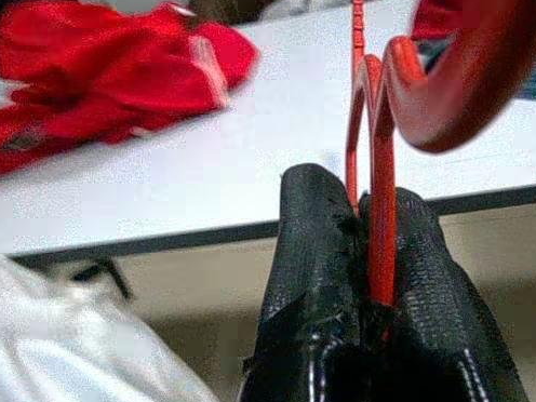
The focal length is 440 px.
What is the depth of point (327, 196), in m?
0.078
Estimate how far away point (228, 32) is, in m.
0.663
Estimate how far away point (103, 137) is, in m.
0.503
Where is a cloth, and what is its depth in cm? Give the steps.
Location: (109, 77)
Edge pixels: (84, 4), (124, 139)
Size in the image = sqrt((124 - 84)^2 + (139 - 4)^2) = 141 px
Real size ≈ 16.0 cm
Distance = focal length * real size / size in the image = 440 * 16.0 / 141 = 49.9 cm
